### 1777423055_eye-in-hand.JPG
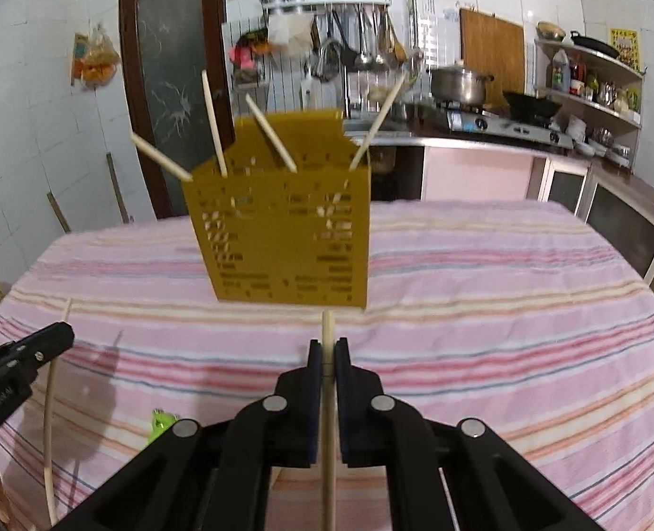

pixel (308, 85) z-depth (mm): 1196
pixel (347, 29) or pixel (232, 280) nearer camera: pixel (232, 280)
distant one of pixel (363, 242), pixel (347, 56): pixel (347, 56)
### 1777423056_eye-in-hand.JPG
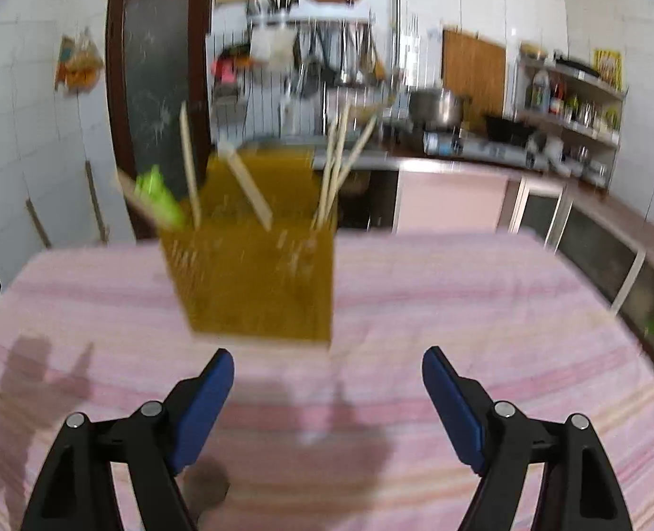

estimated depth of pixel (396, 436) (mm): 196
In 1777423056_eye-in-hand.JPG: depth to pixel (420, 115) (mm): 1051
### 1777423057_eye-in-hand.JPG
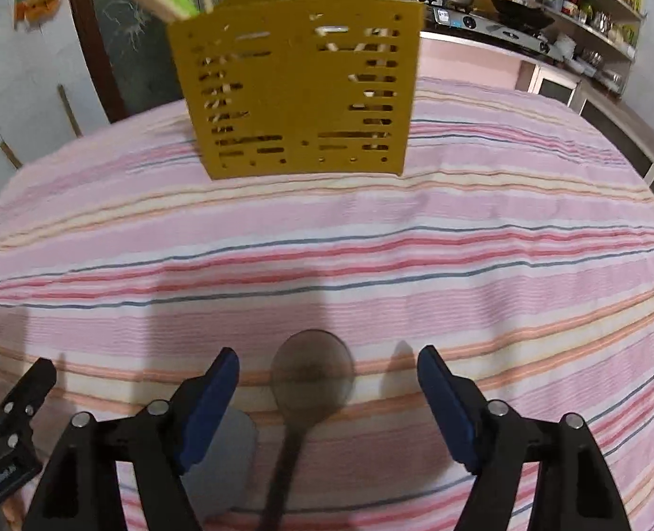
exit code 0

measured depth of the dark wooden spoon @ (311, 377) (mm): 124
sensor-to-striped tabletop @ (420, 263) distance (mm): 156
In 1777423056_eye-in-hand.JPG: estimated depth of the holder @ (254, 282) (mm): 240
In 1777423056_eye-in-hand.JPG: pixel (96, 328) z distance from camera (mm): 273
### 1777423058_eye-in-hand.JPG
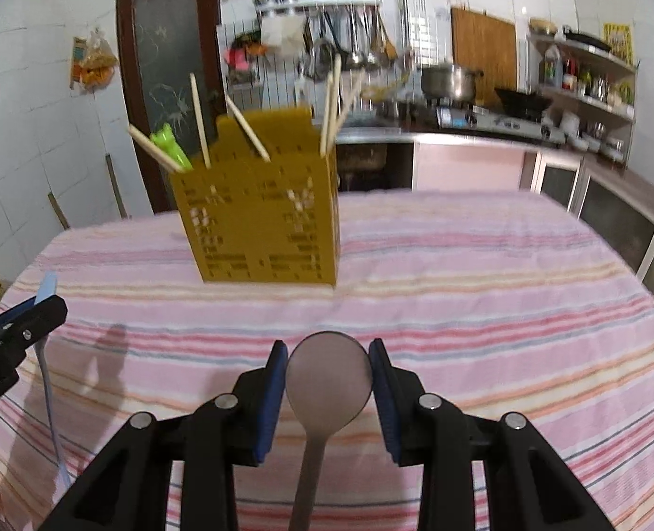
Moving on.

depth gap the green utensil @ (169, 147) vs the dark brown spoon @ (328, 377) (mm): 110
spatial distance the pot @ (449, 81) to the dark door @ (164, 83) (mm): 1436
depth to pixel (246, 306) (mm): 267
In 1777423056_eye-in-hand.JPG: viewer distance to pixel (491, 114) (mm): 1108
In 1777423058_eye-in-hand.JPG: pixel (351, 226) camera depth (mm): 369
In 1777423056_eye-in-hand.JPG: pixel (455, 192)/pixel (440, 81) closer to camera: pixel (455, 192)
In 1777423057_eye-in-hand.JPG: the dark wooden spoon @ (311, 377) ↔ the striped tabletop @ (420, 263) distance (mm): 84
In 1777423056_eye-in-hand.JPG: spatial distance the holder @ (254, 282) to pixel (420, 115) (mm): 1122
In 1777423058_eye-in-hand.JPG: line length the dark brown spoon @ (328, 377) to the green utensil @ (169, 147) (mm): 239
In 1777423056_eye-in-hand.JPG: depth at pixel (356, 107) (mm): 1271
